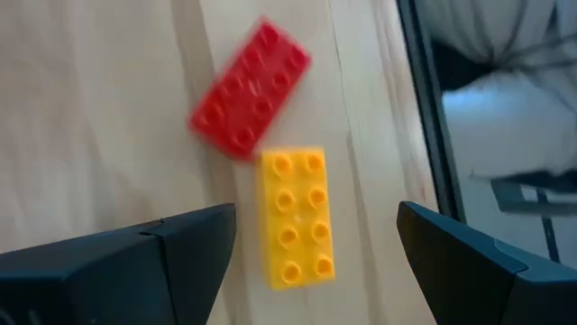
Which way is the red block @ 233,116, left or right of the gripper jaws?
From the hand's current position, the red block @ 233,116 is to the left.
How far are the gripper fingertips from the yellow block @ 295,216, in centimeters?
Measured from the fingertips, the yellow block @ 295,216 is 2.4 cm away.
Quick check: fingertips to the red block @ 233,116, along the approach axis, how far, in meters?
The gripper's remaining advance to be level with the red block @ 233,116 is 0.031 m.
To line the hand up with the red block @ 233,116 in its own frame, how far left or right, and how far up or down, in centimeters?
To line the gripper up with the red block @ 233,116 in its own frame, it should move 3.6 cm to the left and 3.2 cm up.
